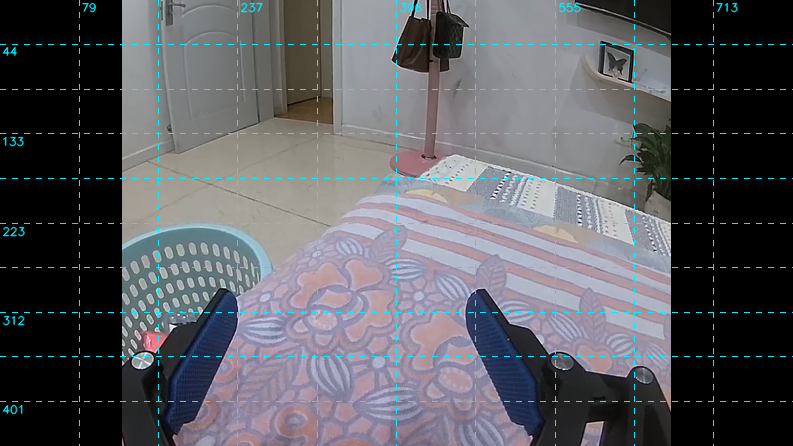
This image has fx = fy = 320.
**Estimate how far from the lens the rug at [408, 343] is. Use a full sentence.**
The rug at [408, 343] has a depth from the camera of 204 mm.

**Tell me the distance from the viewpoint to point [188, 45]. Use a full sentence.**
Measured from the camera, point [188, 45] is 1462 mm away.

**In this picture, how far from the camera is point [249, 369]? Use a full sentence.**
The camera depth at point [249, 369] is 169 mm.

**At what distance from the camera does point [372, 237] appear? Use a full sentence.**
In this image, the depth of point [372, 237] is roughly 303 mm.

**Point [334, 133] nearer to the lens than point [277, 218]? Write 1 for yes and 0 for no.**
0

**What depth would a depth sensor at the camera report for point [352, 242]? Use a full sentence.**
The photo places point [352, 242] at a depth of 295 mm.

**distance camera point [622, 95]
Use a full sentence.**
Measured from the camera, point [622, 95] is 1207 mm away.

